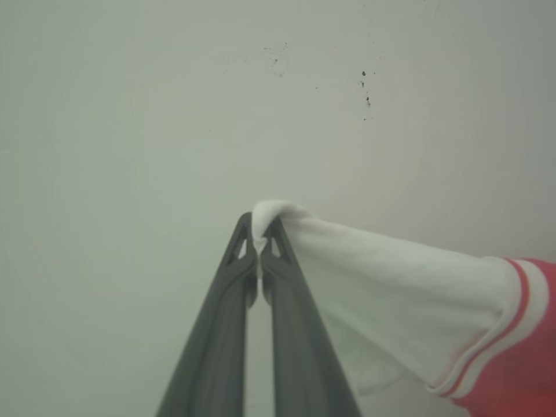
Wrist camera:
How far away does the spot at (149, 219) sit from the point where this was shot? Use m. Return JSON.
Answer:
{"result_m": 0.306}
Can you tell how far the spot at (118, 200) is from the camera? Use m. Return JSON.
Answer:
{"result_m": 0.300}
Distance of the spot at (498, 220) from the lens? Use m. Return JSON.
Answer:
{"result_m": 0.318}
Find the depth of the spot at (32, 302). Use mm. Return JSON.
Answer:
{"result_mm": 321}
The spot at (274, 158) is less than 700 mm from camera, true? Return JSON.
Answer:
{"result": true}
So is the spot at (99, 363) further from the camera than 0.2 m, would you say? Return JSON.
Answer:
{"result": true}
